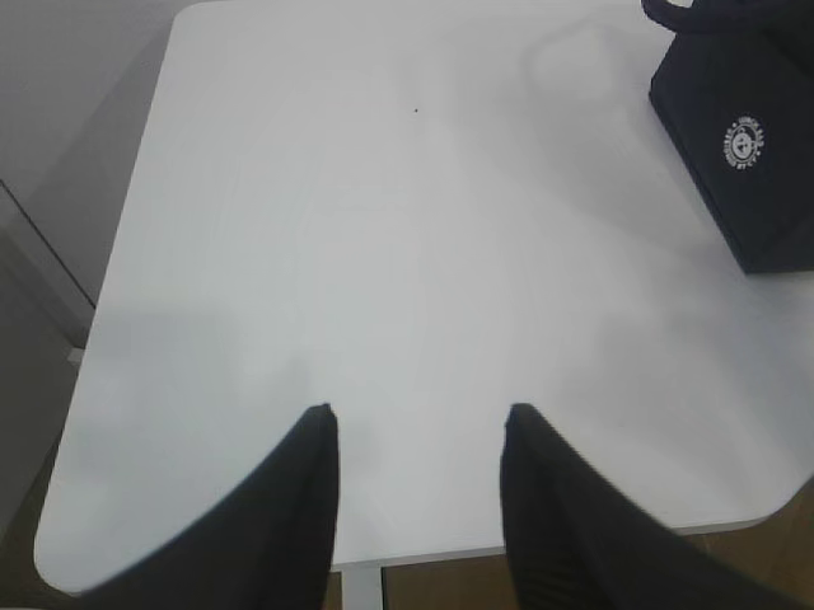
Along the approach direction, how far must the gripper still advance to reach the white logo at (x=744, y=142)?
Approximately 33.2 cm.
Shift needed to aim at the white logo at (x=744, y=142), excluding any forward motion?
Right 22.1 cm and up 1.3 cm.
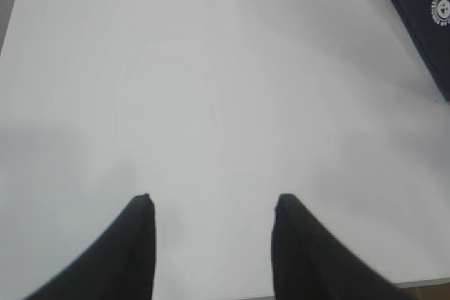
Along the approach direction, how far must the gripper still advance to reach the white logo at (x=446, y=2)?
Approximately 33.2 cm.
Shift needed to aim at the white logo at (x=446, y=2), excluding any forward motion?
Right 22.1 cm and up 1.7 cm.
